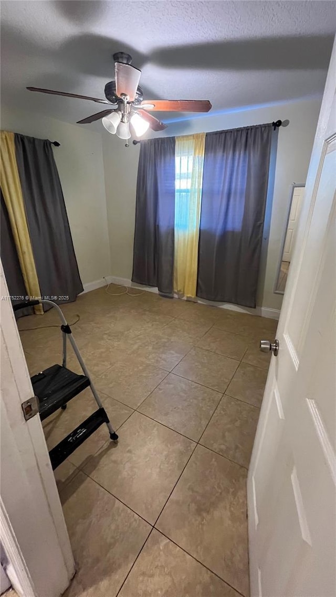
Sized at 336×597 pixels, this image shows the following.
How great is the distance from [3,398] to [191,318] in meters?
2.71

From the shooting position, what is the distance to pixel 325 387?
48cm

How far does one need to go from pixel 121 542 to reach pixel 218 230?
2954mm

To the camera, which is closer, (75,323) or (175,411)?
(175,411)

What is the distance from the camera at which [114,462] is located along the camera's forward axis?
4.65 ft

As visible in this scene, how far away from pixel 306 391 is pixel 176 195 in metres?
3.14

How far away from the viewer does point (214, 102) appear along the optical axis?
8.02 ft

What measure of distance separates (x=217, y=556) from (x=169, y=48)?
9.59 ft

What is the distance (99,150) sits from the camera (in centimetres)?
370

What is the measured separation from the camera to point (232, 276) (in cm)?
318

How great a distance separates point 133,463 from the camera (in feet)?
4.63

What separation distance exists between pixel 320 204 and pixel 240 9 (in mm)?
1455

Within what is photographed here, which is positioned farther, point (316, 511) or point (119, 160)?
point (119, 160)

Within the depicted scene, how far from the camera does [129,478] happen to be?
4.37 feet

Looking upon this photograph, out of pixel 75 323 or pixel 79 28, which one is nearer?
pixel 79 28

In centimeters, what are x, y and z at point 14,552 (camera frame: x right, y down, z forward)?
(-45, 74, 69)

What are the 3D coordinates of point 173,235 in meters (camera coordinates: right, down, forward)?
(0.08, -0.92, 3.43)

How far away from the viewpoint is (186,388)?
78.6 inches

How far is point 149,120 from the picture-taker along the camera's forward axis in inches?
78.4

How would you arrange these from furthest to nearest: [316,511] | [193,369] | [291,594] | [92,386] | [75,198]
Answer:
[75,198], [193,369], [92,386], [291,594], [316,511]

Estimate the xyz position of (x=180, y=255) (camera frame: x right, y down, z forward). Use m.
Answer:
(0.19, -0.63, 3.48)

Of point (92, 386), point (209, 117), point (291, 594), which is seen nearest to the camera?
point (291, 594)

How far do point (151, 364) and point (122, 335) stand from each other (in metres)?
0.64
